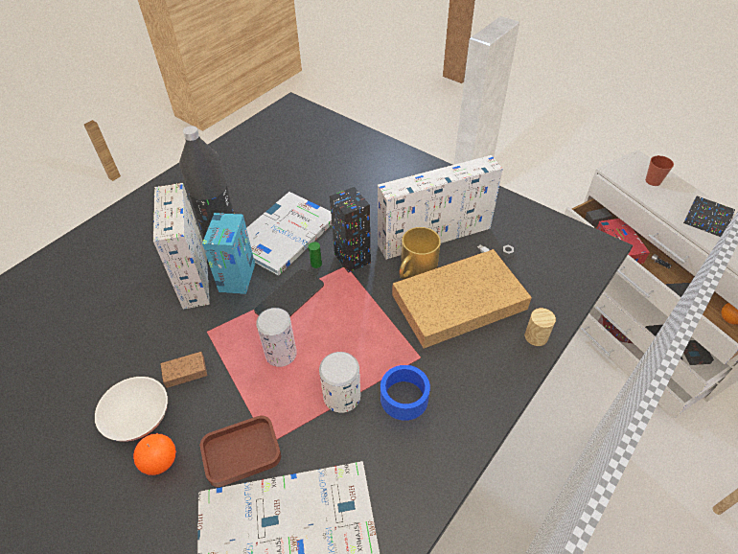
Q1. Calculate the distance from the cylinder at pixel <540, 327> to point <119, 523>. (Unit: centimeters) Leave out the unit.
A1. 86.1

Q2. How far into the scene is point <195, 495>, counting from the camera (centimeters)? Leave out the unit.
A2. 99.4

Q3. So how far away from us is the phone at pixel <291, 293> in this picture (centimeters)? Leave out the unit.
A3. 127.7

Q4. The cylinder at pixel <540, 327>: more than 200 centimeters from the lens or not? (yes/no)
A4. no

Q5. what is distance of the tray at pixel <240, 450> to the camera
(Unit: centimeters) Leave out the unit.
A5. 104.0

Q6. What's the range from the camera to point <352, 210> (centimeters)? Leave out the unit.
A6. 119.2

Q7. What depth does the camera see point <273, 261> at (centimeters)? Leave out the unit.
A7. 133.5

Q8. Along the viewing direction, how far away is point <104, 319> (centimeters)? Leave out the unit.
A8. 125.0

